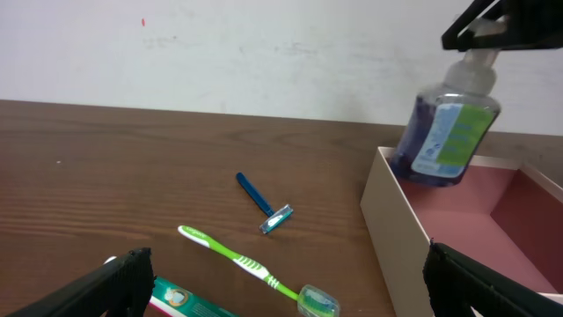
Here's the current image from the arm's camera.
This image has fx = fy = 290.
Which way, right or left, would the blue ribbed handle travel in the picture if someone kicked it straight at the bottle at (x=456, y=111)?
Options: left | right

right

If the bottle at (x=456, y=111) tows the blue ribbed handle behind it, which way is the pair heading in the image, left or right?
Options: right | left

right

